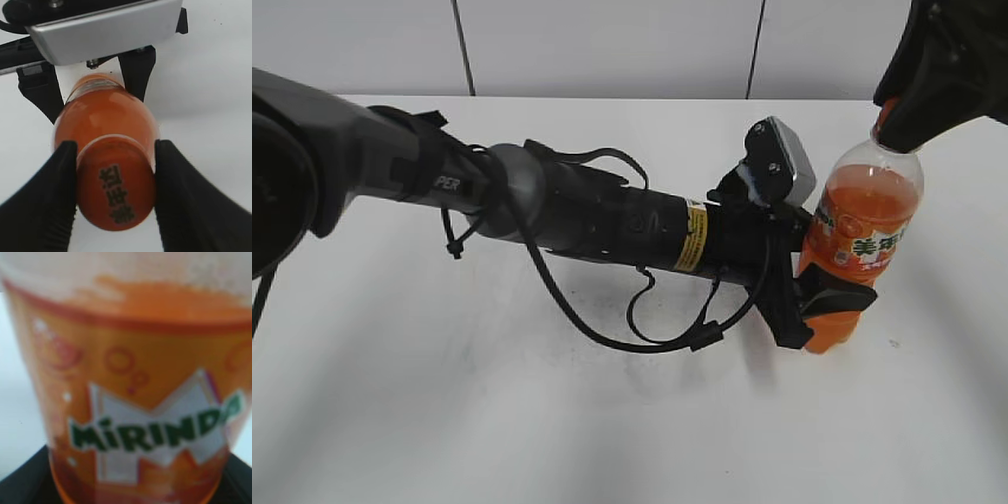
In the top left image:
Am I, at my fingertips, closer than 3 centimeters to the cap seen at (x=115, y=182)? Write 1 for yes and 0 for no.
1
